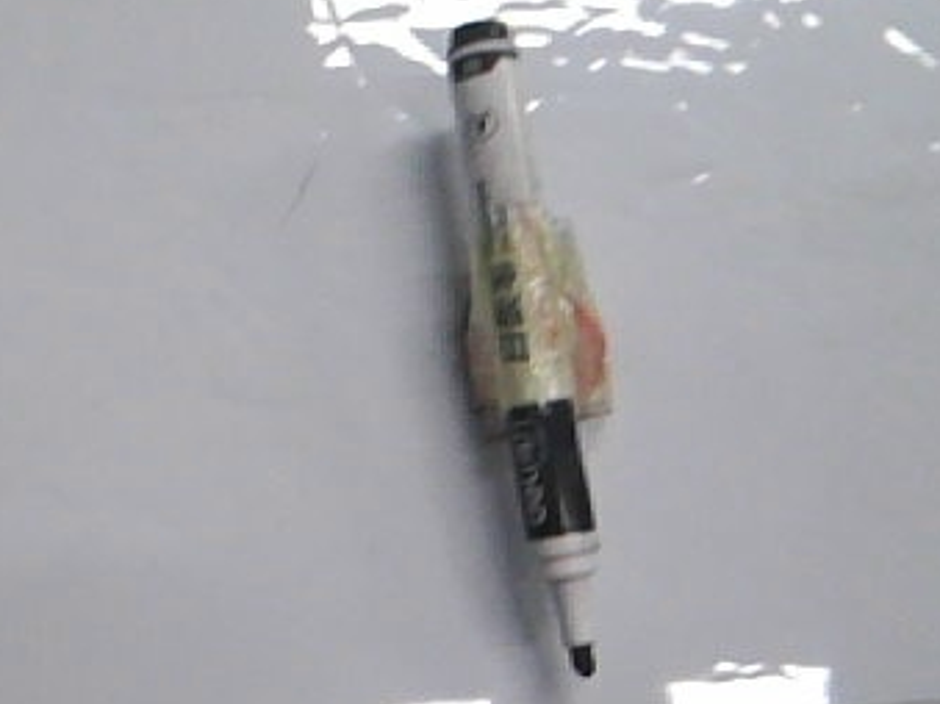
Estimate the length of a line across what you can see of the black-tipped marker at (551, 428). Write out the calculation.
Physical size ≈ 13.4 cm
Edges: (474, 24), (595, 658)
Size in pixels = √((595 − 474)² + (658 − 24)²) = 645 px
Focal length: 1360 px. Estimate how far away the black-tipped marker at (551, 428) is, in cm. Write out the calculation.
Distance from the camera = focal length × physical size / size in pixels = 1360 × 13.4 / 645 = 28.3 cm
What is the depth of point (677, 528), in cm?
29.7
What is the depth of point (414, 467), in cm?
29.4
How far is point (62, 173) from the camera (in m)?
0.296
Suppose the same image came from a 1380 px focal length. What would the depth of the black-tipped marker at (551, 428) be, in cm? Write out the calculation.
Distance from the camera = focal length × physical size / size in pixels = 1380 × 13.4 / 645 = 28.7 cm
